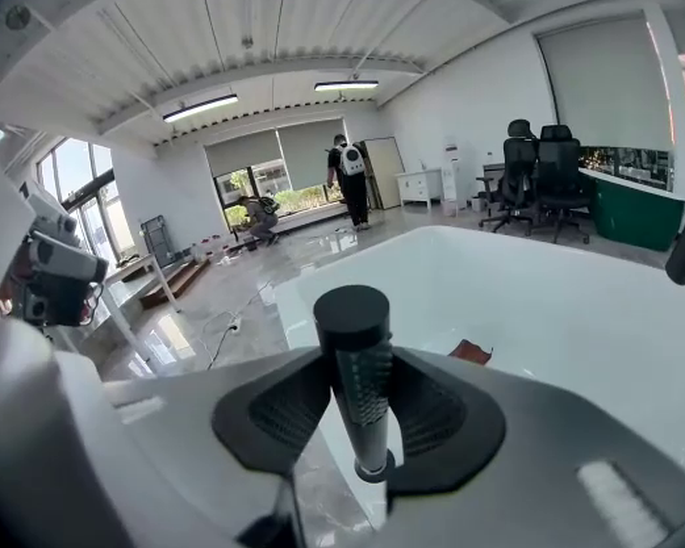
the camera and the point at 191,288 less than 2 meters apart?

Nope.

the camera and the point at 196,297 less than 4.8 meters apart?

Yep.

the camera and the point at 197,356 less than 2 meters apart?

Yep.

